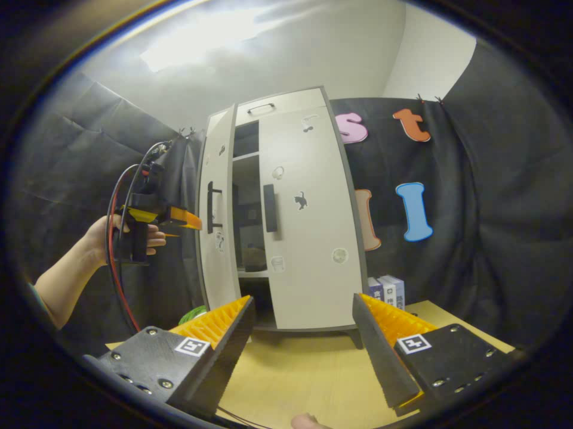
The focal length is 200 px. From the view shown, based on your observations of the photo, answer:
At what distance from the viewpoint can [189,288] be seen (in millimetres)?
917

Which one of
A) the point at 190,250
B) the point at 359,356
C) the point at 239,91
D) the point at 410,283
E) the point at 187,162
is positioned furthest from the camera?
the point at 239,91

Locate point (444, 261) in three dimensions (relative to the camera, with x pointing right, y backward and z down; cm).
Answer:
(79.2, -69.5, 26.7)

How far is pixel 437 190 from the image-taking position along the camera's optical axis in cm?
75.0

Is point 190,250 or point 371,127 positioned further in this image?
point 190,250

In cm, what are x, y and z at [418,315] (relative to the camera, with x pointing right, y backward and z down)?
(53.5, -54.5, 47.7)

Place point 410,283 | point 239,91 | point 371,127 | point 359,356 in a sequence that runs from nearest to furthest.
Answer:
point 359,356 → point 410,283 → point 371,127 → point 239,91

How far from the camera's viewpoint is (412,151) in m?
0.81

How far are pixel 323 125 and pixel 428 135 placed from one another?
2.452 ft

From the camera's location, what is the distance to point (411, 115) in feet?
2.70

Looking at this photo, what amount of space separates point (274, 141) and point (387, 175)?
57.8 cm

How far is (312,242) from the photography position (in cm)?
50.3

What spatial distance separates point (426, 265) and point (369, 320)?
2.976 feet

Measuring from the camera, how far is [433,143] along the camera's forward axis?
0.78m

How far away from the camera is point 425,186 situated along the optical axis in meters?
0.77

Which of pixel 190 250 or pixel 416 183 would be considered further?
pixel 190 250

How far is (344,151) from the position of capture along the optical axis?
20.91 inches

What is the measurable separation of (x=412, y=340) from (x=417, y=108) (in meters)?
1.36

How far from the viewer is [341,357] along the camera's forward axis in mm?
387

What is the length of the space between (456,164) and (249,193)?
3.845 ft

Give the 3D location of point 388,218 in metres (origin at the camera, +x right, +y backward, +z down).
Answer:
(0.470, -0.794, 0.022)

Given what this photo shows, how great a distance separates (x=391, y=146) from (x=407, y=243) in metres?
0.57
